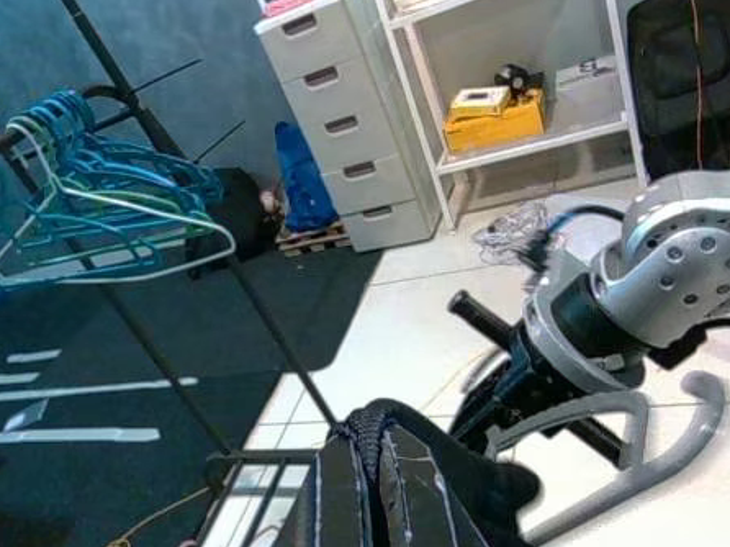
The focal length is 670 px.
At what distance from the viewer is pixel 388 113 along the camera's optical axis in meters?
1.77

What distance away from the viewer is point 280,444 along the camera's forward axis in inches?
56.29

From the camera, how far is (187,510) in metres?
1.36

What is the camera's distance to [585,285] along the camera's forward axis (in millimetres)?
324

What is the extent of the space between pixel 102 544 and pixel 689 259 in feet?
4.61

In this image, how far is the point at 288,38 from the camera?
170.4cm

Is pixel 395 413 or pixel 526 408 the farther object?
pixel 526 408

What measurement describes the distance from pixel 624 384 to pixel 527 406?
47mm

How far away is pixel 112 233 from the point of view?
75.7cm

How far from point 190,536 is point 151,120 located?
0.82m

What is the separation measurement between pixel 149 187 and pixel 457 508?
0.77m

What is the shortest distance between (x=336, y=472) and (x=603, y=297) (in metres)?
0.25

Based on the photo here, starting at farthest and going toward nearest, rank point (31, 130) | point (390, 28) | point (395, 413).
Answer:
1. point (390, 28)
2. point (31, 130)
3. point (395, 413)

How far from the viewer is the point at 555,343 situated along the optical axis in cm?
32.7

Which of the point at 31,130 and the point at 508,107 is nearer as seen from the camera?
the point at 31,130

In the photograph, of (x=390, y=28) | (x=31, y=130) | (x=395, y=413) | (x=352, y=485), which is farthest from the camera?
(x=390, y=28)

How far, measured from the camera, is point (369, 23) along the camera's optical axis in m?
1.73

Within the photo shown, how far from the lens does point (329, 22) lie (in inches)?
65.09

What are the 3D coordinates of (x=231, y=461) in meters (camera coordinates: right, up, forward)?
(-0.259, -0.364, 1.257)

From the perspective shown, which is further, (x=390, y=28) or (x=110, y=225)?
(x=390, y=28)

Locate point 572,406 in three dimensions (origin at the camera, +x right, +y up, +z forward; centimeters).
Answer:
(10.2, -6.7, 33.5)

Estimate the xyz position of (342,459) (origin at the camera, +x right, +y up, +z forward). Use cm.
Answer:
(-0.3, -2.6, 9.3)

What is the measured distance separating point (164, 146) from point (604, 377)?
80.1cm
